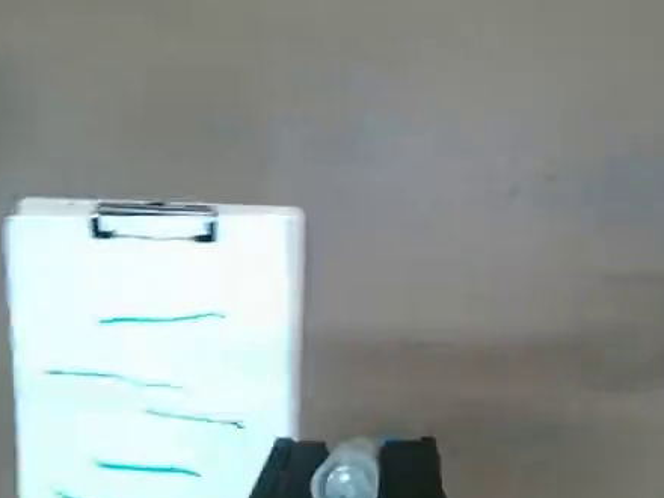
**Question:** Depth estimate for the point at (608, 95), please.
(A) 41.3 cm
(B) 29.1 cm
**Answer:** A

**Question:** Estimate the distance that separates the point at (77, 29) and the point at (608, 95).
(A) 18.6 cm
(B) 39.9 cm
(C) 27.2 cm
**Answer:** B

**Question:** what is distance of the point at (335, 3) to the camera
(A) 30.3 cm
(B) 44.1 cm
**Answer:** B

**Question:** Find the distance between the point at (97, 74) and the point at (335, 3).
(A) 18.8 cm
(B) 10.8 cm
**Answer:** A

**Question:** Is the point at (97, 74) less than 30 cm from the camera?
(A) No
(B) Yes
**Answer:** A

